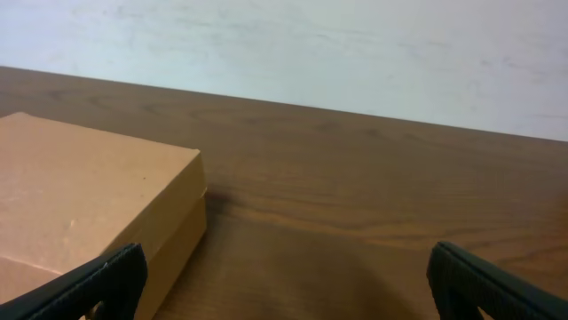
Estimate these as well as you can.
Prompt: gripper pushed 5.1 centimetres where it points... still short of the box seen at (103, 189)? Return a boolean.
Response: True

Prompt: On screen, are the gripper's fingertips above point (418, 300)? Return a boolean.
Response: True.

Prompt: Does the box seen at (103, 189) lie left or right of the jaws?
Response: Left.

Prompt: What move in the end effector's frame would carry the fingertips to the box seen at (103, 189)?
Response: Left by 12.1 centimetres, down by 2.9 centimetres, forward by 9.5 centimetres.

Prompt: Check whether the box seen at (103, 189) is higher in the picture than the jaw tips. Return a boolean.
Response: True.

